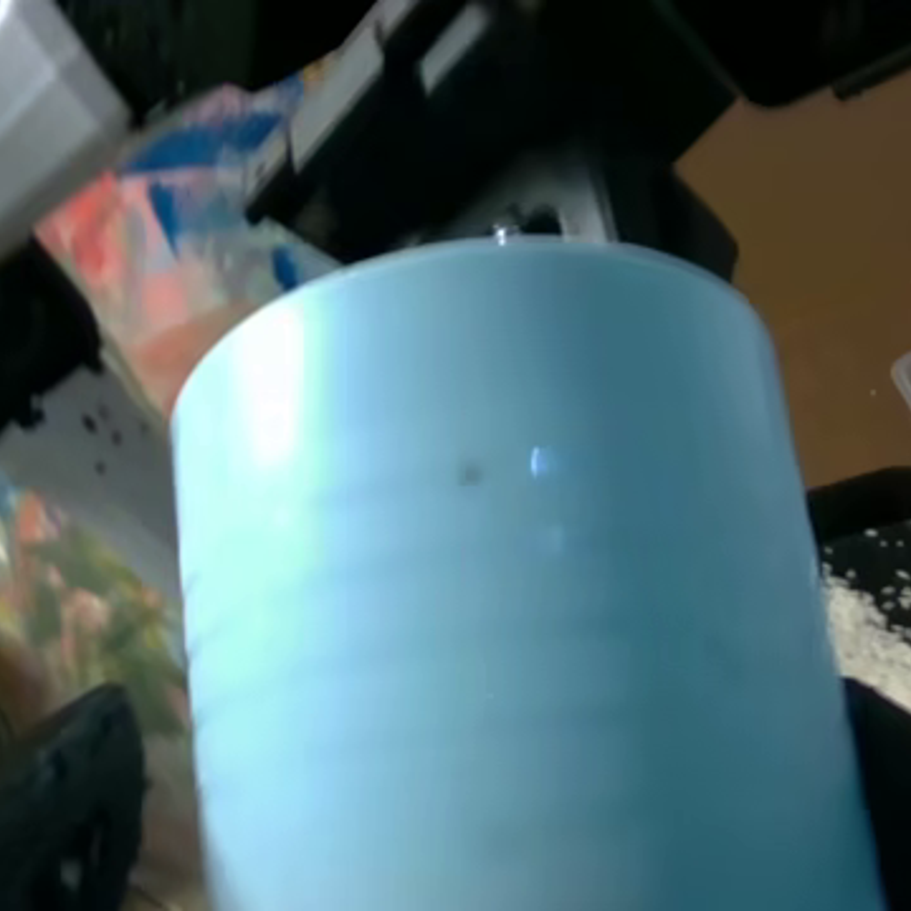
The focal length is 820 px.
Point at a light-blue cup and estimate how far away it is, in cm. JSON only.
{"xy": [520, 692], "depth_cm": 6.6}
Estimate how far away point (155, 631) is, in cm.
138.9
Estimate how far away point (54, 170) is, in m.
0.285
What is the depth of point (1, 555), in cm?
137.6
